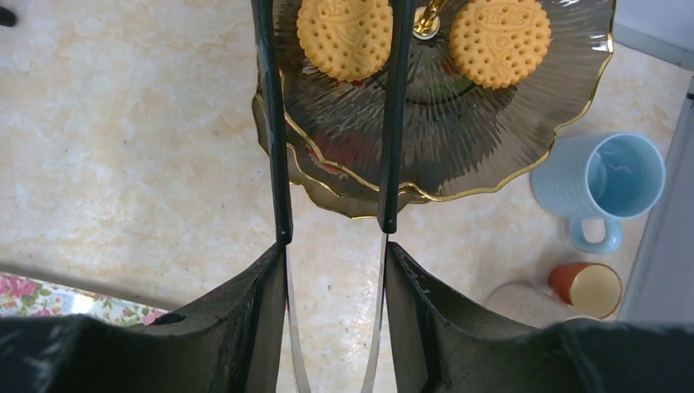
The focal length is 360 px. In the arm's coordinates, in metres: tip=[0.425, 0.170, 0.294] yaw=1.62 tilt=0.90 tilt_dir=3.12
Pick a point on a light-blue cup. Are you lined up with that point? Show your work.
Light-blue cup: at (598, 180)
Spot straight below the gripper: (318, 222)
Offset right in the image ≈ 0.344 m
Offset up in the image ≈ 0.053 m
Image right, in the arm's axes = (cos(yaw), sin(yaw)) = (cos(1.62), sin(1.62)) = (-0.049, 0.999)
Image up, in the arm's axes = (-sin(yaw), cos(yaw)) = (-0.999, -0.049)
Move = offset right × image right + offset up × image up = 0.344 × (-0.049, 0.999) + 0.053 × (-0.999, -0.049) = (-0.070, 0.341) m
New position = tip + move = (0.425, 0.170) + (-0.070, 0.341) = (0.355, 0.511) m
Length of the move = √((-0.070)² + 0.341²) = 0.348 m
Lined up (within 0.02 m)? 0.348 ≥ 0.02, so no
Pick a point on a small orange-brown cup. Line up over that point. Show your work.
Small orange-brown cup: at (584, 282)
Spot straight below the gripper: (318, 222)
Offset right in the image ≈ 0.298 m
Offset up in the image ≈ -0.065 m
Image right, in the arm's axes = (cos(yaw), sin(yaw)) = (cos(1.62), sin(1.62)) = (-0.049, 0.999)
Image up, in the arm's axes = (-sin(yaw), cos(yaw)) = (-0.999, -0.049)
Move = offset right × image right + offset up × image up = 0.298 × (-0.049, 0.999) + (-0.065) × (-0.999, -0.049) = (0.050, 0.301) m
New position = tip + move = (0.425, 0.170) + (0.050, 0.301) = (0.475, 0.471) m
Length of the move = √(0.050² + 0.301²) = 0.305 m
Lined up to begin with (within 0.02 m)? 0.305 ≥ 0.02, so no
